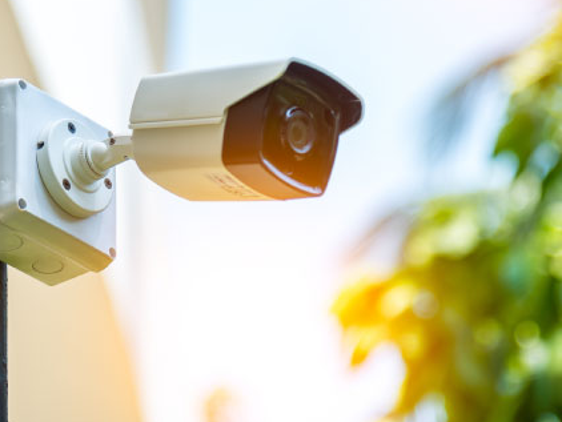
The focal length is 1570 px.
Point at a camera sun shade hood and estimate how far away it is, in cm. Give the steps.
Position in the image: (225, 92)
Edges: (135, 100), (348, 87)
Span in pixels = √((348 - 135)² + (100 - 87)²) = 213 px
Real span ≈ 12.4 cm
Distance from the camera = focal length × real span / span in pixels = 1570 × 12.4 / 213 = 91.4 cm
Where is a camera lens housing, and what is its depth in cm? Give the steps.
Position in the image: (288, 133)
Edges: (243, 181), (336, 81)
Span in pixels = √((336 - 243)² + (181 - 81)²) = 137 px
Real span ≈ 8.0 cm
Distance from the camera = focal length × real span / span in pixels = 1570 × 8.0 / 137 = 91.7 cm
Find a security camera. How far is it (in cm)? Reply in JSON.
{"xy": [75, 159], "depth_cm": 94.1}
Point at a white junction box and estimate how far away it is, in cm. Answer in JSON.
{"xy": [21, 192], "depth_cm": 90.3}
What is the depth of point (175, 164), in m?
0.910
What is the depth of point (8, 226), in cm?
90.4
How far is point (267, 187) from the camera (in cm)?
91.1
